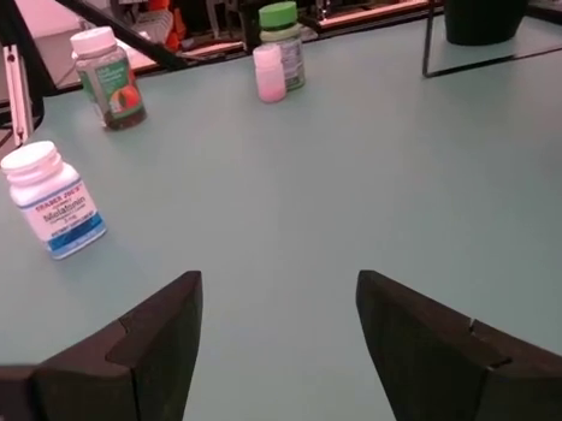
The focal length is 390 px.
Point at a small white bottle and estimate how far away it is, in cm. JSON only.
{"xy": [48, 191], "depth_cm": 28.5}
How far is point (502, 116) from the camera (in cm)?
35.4
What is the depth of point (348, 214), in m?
0.29
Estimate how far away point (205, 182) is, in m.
0.36
